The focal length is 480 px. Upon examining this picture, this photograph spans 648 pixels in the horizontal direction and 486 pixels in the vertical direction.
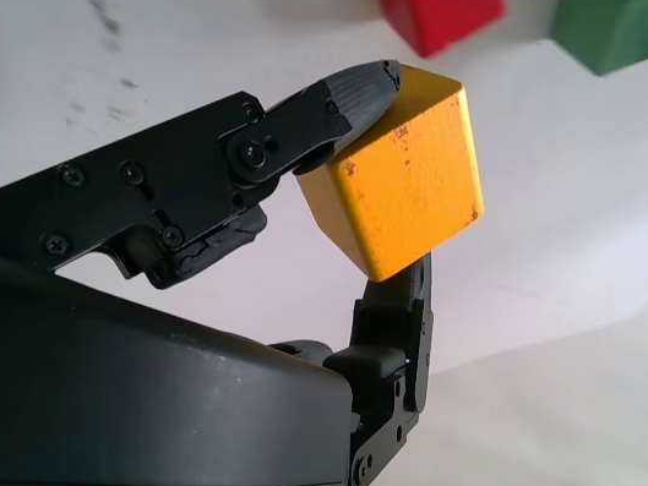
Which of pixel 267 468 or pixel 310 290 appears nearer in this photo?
pixel 267 468

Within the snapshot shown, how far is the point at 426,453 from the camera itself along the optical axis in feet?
2.237

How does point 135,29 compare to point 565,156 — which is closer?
point 135,29

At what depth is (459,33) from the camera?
233mm

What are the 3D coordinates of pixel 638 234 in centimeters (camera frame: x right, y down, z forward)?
(33.7, -0.9, 52.1)

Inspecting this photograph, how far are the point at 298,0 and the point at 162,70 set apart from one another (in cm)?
7.9

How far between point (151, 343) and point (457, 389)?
70.3cm

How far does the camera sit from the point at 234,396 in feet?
0.230

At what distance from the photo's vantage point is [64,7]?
21.7cm

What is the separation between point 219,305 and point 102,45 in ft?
0.755

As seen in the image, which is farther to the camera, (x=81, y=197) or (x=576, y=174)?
(x=576, y=174)

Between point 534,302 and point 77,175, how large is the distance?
57.9 cm

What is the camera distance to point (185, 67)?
0.835ft

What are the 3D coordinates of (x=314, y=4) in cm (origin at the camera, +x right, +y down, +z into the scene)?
(-0.5, -12.3, 25.1)

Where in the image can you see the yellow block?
(402,187)

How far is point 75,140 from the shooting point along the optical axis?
10.39 inches

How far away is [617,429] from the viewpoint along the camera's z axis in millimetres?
704

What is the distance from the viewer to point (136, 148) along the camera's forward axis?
80mm
